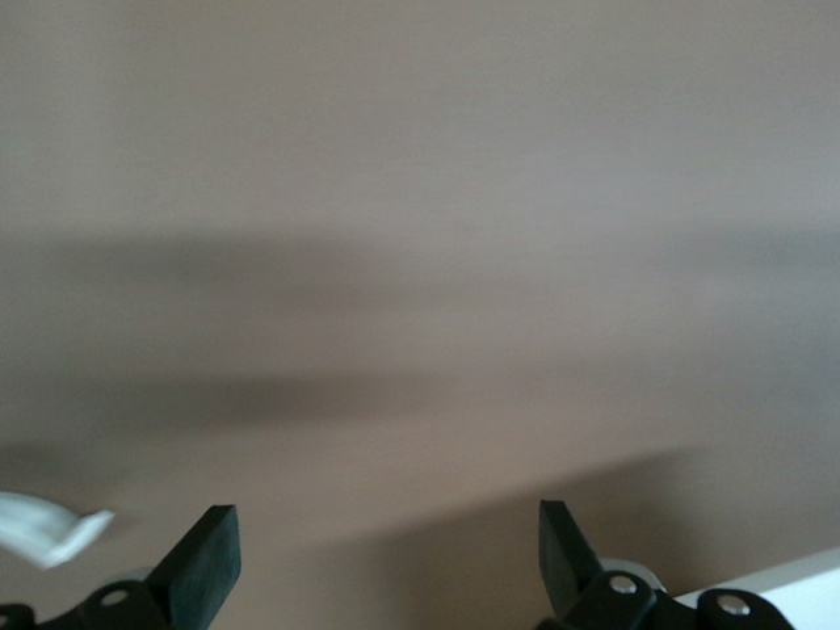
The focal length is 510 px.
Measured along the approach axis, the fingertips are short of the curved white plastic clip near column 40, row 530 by 5.6 inches.
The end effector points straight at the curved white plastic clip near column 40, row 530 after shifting 9.0 inches left and 3.2 inches down.
